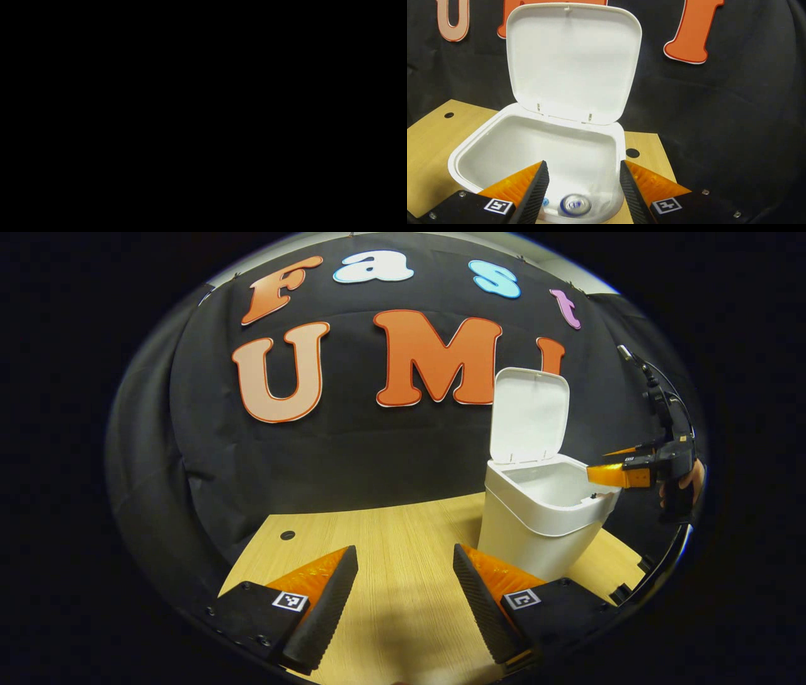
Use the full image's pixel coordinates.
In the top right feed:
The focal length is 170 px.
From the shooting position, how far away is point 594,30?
186 mm

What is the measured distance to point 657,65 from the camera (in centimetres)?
46.6

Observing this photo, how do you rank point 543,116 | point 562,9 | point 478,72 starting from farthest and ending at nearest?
point 478,72 → point 543,116 → point 562,9

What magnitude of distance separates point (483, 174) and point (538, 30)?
0.26 m

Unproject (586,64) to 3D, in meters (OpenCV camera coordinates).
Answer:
(-0.027, -0.075, 0.217)

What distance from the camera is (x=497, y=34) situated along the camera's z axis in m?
0.39

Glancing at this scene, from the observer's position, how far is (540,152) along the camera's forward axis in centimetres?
32.8

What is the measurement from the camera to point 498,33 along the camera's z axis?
38.9 cm

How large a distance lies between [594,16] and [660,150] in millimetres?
616

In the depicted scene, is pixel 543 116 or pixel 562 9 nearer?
pixel 562 9

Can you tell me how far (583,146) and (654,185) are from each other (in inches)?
8.14

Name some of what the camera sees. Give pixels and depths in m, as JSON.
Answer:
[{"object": "bin", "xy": [567, 159], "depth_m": 0.328}]

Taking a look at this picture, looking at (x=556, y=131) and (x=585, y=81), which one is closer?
(x=585, y=81)

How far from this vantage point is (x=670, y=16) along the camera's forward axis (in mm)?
353

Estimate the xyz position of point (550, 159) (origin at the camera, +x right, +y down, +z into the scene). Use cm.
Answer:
(-12.0, 12.4, 33.6)

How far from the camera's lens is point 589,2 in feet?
1.08

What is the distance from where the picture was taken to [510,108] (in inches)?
10.13

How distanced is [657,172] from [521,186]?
21.01 inches
